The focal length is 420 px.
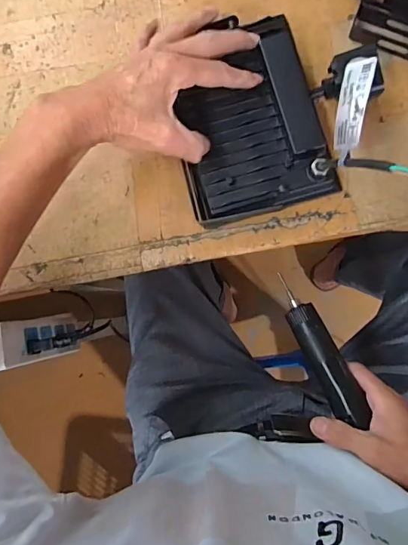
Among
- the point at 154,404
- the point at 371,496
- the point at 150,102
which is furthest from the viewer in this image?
the point at 154,404

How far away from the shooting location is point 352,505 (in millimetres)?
346

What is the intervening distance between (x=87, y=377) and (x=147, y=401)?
73.3cm

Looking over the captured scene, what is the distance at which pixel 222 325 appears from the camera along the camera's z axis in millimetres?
653

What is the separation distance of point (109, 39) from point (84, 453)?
3.749 ft

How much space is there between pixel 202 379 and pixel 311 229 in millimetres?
304

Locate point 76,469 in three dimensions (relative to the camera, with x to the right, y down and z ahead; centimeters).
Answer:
(-36.3, 55.8, 123.6)

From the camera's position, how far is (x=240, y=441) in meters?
0.444

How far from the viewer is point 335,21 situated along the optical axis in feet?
1.306

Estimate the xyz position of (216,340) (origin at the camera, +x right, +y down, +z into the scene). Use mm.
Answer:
(19, 100, 629)

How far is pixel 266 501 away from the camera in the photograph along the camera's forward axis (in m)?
0.338

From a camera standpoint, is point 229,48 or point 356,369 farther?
point 356,369

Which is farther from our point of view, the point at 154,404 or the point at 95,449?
the point at 95,449

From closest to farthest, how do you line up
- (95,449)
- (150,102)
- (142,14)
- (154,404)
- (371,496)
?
(150,102), (371,496), (142,14), (154,404), (95,449)

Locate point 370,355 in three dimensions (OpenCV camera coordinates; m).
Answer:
(0.243, 0.121, 0.619)

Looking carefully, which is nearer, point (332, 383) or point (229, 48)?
point (229, 48)

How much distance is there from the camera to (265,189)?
377 millimetres

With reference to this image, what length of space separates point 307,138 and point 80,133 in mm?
191

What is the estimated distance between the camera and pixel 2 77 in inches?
17.12

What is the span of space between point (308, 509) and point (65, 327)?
47.7 cm

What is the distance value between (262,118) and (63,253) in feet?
0.744

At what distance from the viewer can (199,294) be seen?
2.156 ft

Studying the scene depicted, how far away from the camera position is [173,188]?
0.407 m
